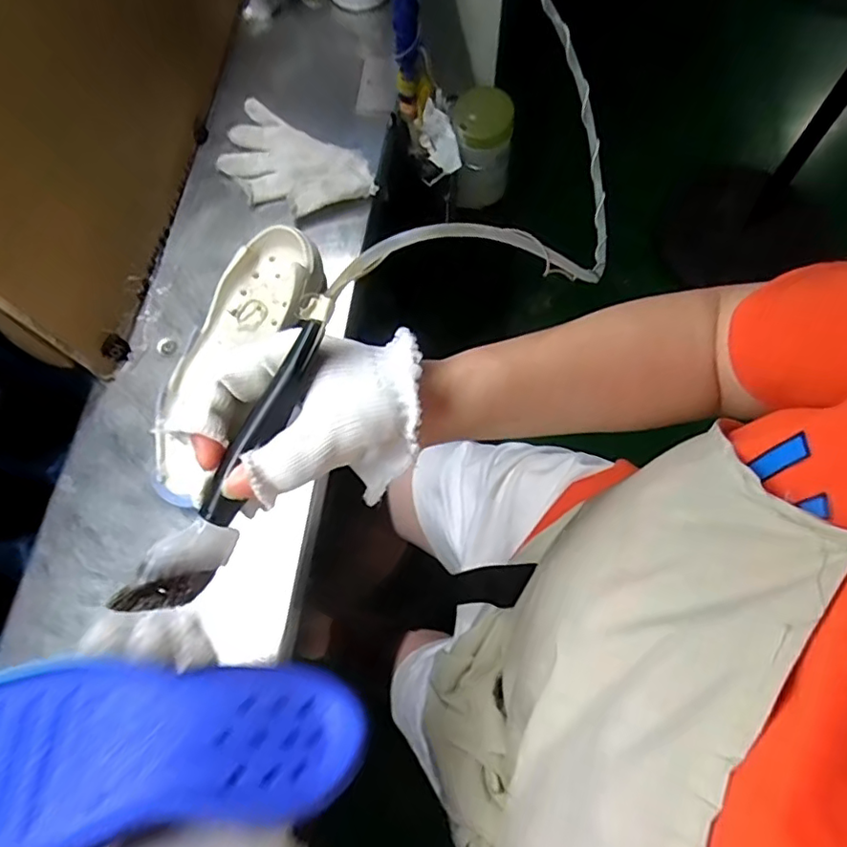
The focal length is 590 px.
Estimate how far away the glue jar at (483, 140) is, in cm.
78.5
